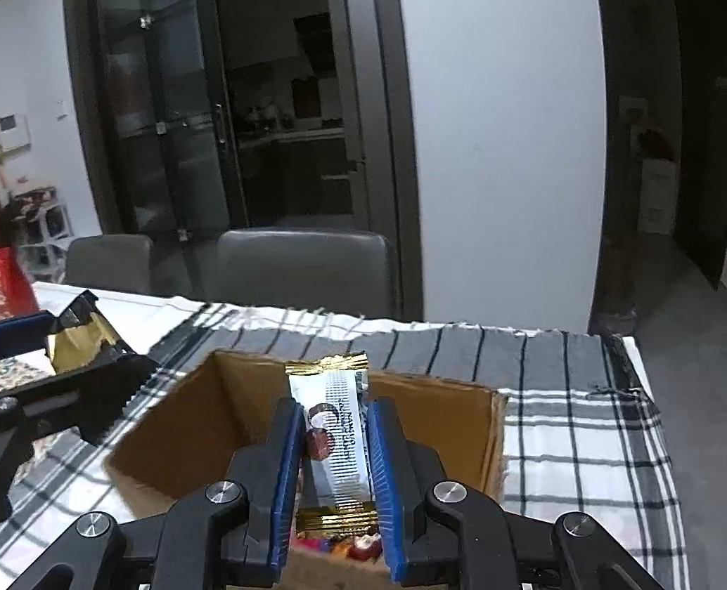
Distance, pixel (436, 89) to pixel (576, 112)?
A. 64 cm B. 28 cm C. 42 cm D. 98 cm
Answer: C.
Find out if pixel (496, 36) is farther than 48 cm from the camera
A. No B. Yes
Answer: B.
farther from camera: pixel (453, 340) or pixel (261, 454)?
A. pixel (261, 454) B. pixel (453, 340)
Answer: B.
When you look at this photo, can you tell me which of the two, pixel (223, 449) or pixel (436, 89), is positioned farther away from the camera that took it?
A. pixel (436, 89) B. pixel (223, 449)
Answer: A.
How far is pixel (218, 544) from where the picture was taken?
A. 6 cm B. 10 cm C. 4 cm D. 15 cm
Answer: A.
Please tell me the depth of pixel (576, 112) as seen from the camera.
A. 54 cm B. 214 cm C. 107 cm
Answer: C.
